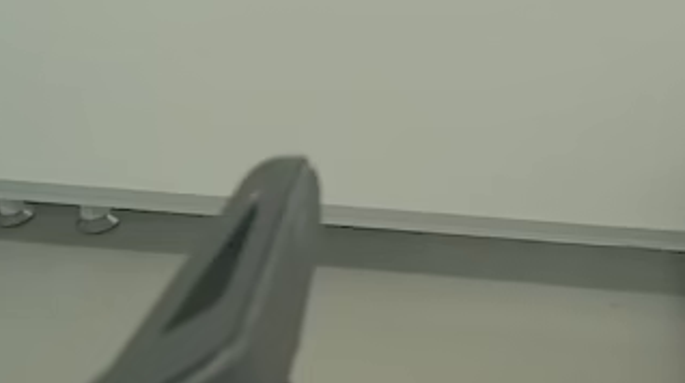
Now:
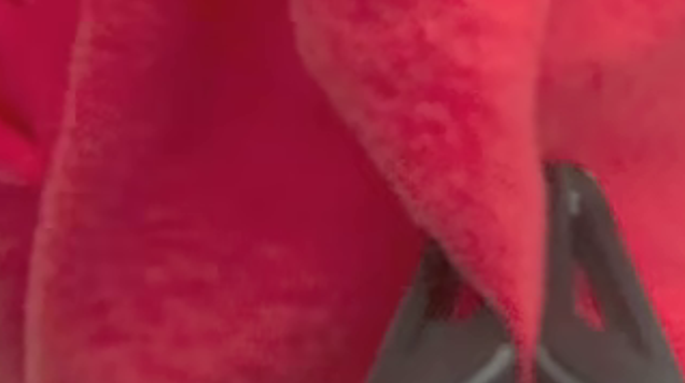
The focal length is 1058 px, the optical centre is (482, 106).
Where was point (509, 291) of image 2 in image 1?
moved
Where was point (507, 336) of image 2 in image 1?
moved
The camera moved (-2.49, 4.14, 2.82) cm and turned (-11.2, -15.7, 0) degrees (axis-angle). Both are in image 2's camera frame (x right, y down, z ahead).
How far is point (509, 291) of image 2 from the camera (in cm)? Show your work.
In image 1: it moved, so can't triangulate
Estimated depth ≈ 8.4 cm
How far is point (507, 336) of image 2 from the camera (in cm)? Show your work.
In image 1: it moved, so can't triangulate
Estimated depth ≈ 8.2 cm
